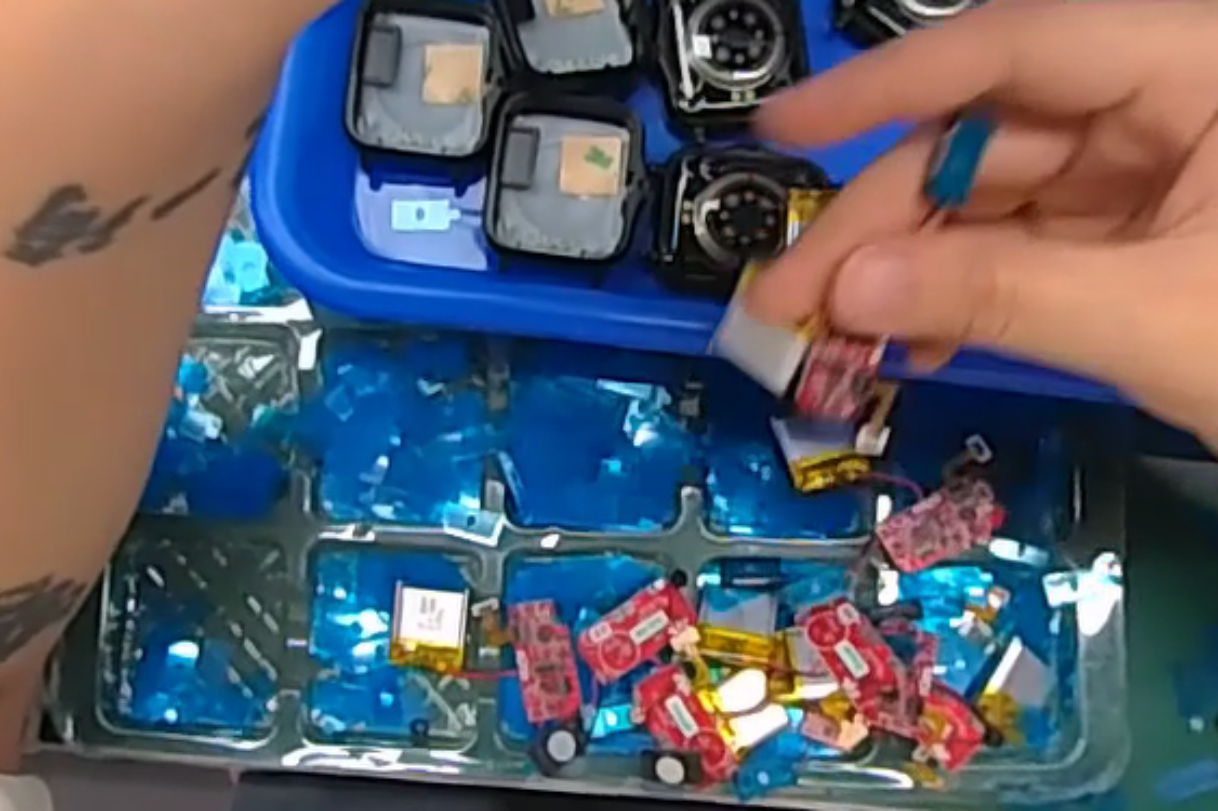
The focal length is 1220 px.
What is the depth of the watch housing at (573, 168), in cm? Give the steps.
Endpoints: (566, 96), (566, 261)
Physical span ≈ 4.0 cm
Span in the image = 261 − 96 = 165 px
Depth = focal length × physical span ÷ span in the image = 1220 × 4.0 ÷ 165 = 29.6 cm
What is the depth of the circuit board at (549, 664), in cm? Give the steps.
Endpoints: (534, 600), (557, 722)
Physical span ≈ 3.1 cm
Span in the image = √((557 − 534)² + (722 − 600)²) = 124 px
Depth = focal length × physical span ÷ span in the image = 1220 × 3.1 ÷ 124 = 30.5 cm
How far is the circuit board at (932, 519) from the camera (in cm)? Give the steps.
Endpoints: (886, 558), (995, 495)
Physical span ≈ 3.1 cm
Span in the image = √((995 − 886)² + (558 − 495)²) = 126 px
Depth = focal length × physical span ÷ span in the image = 1220 × 3.1 ÷ 126 = 30.0 cm
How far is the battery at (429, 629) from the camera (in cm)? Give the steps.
Endpoints: (430, 588), (430, 671)
Physical span ≈ 2.1 cm
Span in the image = 671 − 588 = 83 px
Depth = focal length × physical span ÷ span in the image = 1220 × 2.1 ÷ 83 = 30.9 cm
